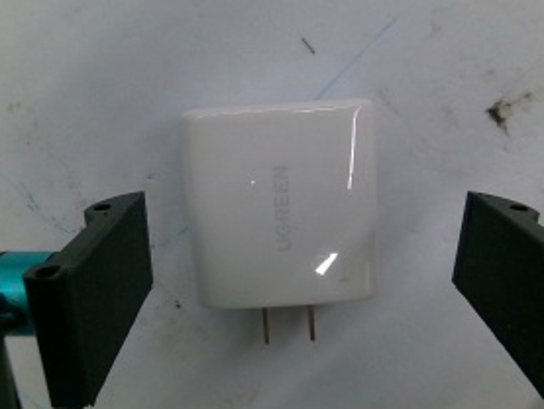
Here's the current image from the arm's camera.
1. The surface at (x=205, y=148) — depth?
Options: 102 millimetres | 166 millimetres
102 millimetres
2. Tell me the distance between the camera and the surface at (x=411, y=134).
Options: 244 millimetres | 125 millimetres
125 millimetres
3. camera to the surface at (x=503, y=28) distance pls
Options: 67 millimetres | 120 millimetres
120 millimetres
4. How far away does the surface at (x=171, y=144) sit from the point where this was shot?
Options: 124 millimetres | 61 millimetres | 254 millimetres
124 millimetres
